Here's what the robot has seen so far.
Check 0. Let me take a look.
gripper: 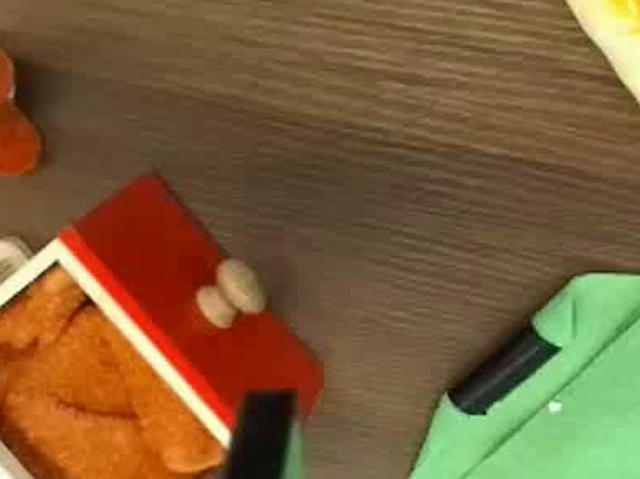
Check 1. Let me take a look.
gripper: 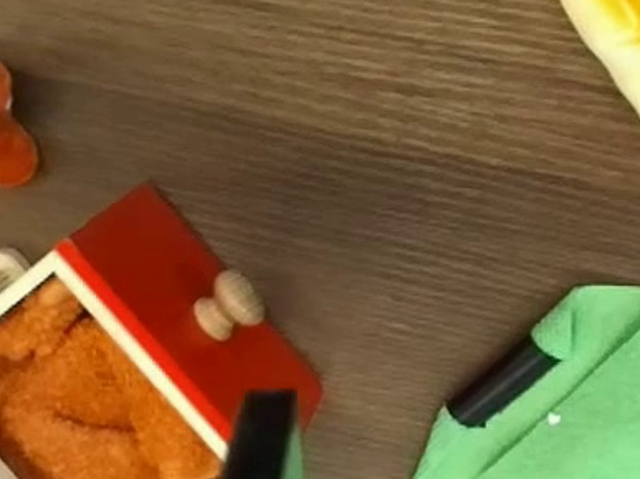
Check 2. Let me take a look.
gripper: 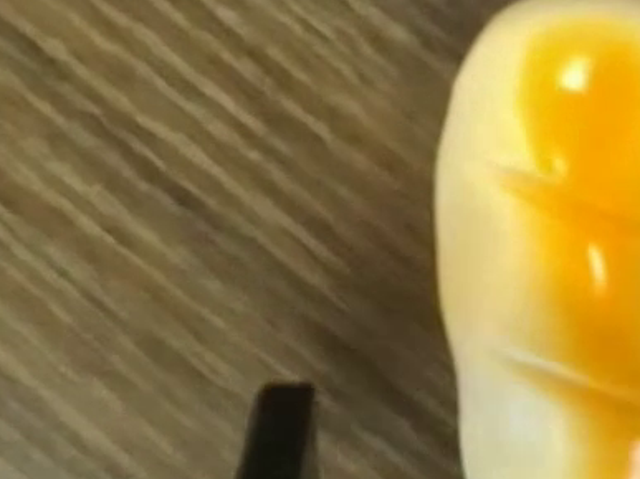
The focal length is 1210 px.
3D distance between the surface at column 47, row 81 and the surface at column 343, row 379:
6 cm
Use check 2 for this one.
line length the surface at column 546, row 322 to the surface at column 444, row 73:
4 cm
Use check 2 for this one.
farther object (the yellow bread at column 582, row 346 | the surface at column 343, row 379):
the surface at column 343, row 379
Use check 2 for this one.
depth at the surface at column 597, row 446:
14 cm
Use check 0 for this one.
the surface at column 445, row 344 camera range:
49 cm
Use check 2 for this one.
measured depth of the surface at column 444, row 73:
15 cm
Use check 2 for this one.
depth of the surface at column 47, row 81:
17 cm
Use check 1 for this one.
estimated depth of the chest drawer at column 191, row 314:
46 cm
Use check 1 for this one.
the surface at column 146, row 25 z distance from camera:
48 cm
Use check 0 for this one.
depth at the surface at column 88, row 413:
46 cm
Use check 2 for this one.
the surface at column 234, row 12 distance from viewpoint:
16 cm
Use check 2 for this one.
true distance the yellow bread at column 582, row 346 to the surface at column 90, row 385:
7 cm
